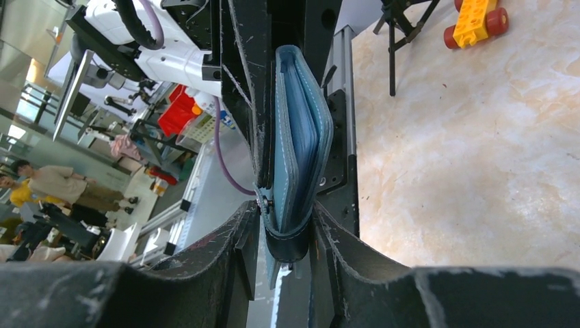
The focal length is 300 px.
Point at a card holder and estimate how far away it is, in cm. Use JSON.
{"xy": [303, 119], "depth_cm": 10.7}
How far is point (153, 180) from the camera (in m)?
4.15
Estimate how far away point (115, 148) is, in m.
2.90
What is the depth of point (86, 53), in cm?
51.7
